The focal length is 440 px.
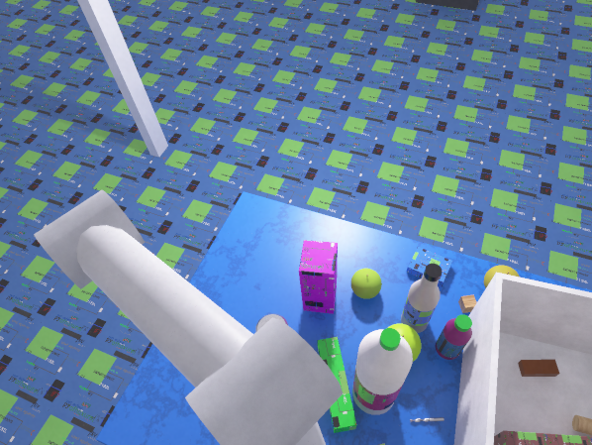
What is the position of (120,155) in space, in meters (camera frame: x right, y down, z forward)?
(-0.924, -0.354, 2.324)

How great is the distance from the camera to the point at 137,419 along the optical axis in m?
0.911

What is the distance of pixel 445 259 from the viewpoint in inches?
41.57

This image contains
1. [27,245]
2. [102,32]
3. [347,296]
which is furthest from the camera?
[27,245]

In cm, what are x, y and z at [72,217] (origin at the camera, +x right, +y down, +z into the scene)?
(-27.5, -0.6, 54.3)

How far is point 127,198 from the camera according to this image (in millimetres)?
2146

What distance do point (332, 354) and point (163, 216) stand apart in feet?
4.500

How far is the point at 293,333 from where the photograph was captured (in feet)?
1.175

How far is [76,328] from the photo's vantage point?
1765 millimetres

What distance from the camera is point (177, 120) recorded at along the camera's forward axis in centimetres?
245.3

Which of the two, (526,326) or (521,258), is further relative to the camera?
(521,258)

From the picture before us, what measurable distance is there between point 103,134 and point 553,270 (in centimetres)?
229.2

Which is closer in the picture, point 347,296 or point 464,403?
point 464,403

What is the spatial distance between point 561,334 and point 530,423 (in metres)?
0.188

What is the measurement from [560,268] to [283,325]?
5.841 ft

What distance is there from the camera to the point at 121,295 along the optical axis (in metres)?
0.462

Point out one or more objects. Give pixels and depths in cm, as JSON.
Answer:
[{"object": "block", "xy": [539, 368], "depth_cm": 89.9}, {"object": "bottle", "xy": [454, 337], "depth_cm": 85.9}, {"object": "cylinder", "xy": [588, 426], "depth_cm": 82.4}]

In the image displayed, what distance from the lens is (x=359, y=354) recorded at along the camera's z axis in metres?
0.723
